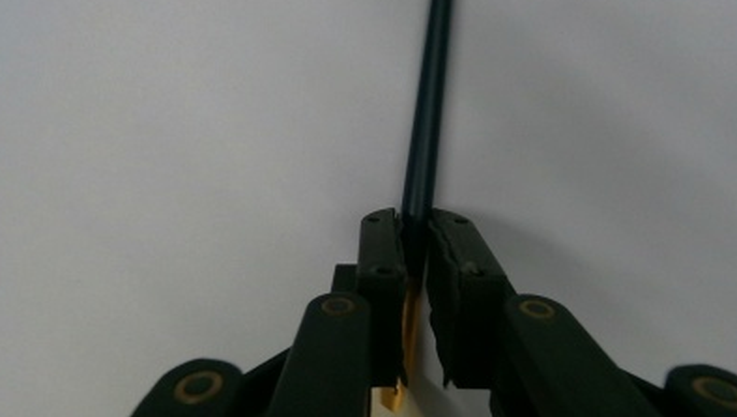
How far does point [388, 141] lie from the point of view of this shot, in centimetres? 11.0 centimetres
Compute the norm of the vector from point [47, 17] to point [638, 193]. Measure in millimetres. 176 millimetres
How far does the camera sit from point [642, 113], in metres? 0.102 metres
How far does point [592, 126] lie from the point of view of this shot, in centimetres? 10.3 centimetres
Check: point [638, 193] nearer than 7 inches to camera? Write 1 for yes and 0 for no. 1
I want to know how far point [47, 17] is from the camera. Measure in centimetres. 12.4 centimetres
